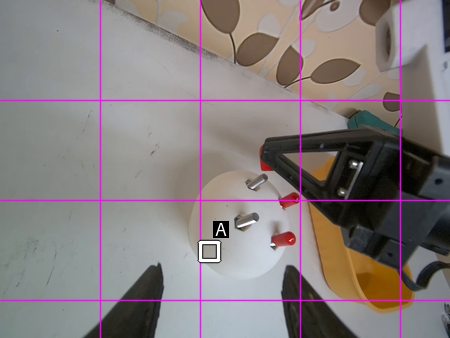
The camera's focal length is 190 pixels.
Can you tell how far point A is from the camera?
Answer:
Point A sits about 184 millimetres away.
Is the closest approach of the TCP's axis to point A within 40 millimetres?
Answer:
No
